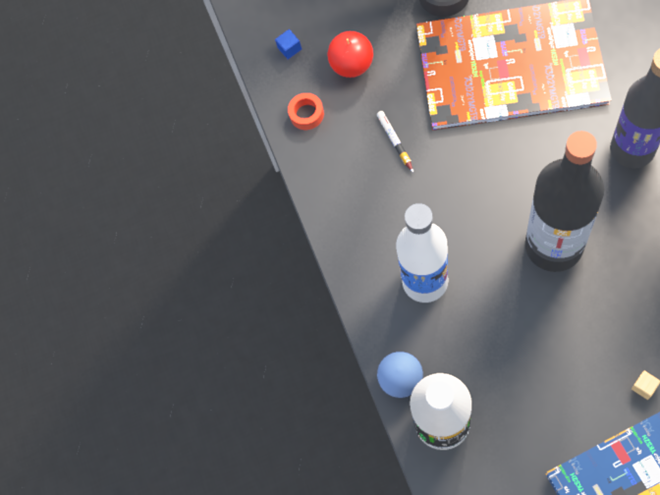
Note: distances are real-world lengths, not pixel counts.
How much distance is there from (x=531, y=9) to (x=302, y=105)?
35.2 cm

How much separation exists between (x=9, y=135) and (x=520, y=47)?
1481 mm

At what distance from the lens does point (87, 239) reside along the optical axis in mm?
2277

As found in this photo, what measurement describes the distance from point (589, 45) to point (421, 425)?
0.603m

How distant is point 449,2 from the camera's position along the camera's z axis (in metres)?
1.381

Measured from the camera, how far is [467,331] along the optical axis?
1252 millimetres

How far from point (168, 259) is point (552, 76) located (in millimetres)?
1149

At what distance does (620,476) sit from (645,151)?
41.1 centimetres

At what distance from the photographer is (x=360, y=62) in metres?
1.353

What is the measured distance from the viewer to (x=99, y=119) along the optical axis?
2383 mm

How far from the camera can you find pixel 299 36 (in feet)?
4.697

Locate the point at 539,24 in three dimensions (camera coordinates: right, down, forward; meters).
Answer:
(0.296, -0.315, 1.375)

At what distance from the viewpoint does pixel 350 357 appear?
6.902ft

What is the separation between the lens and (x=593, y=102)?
1.324 m

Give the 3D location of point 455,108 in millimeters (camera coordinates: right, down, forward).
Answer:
(173, -192, 1347)

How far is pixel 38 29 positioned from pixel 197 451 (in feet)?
3.860

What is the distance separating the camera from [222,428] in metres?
2.086

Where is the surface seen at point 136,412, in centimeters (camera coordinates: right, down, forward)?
(-42.4, 36.1, 212.1)
